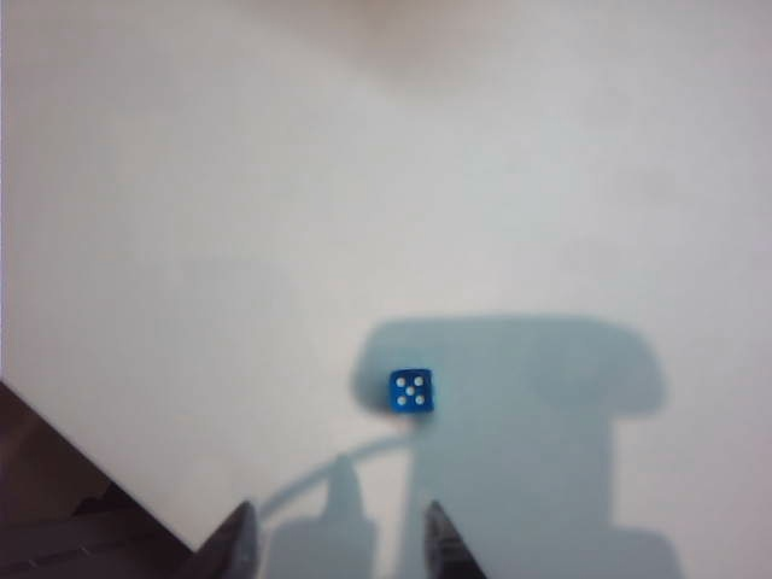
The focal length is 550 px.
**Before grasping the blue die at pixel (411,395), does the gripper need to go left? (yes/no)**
No

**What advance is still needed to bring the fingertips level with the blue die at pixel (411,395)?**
About 4.8 centimeters

